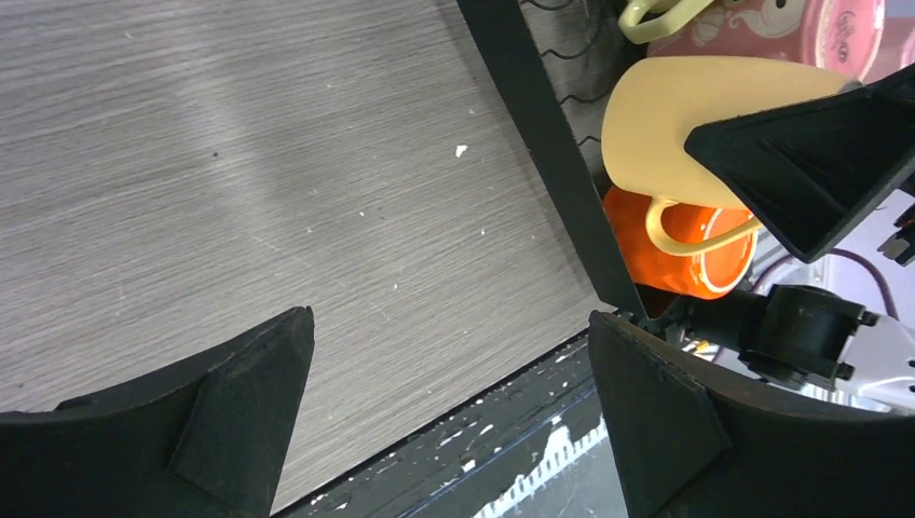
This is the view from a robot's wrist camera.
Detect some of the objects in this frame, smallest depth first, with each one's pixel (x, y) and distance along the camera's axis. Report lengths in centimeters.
1. black metal rack: [500, 30]; 26.3 cm
2. pink mug: [844, 37]; 28.7 cm

